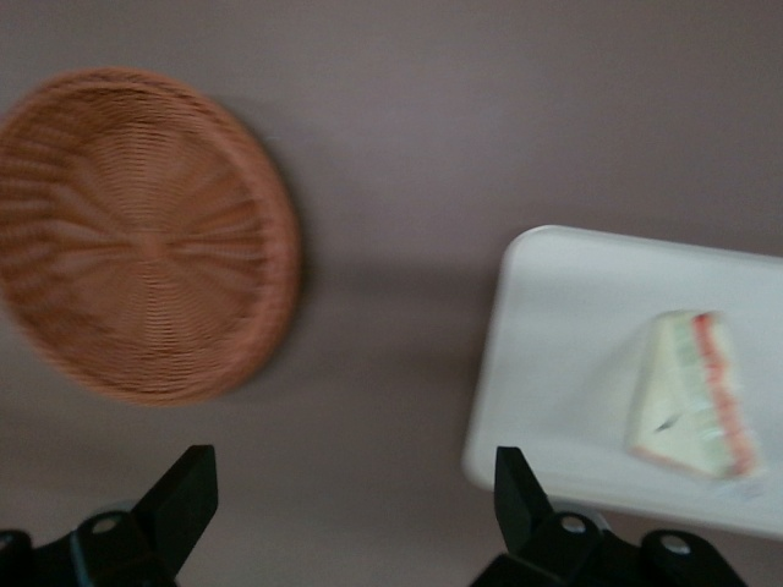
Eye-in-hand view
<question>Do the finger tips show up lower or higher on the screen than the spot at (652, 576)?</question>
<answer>higher</answer>
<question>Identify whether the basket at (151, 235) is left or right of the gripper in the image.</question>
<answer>left</answer>
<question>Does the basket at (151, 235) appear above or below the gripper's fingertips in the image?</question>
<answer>above</answer>
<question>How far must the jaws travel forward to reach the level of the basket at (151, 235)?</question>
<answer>304 millimetres</answer>
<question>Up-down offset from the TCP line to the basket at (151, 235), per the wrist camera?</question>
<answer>up: 65 millimetres</answer>
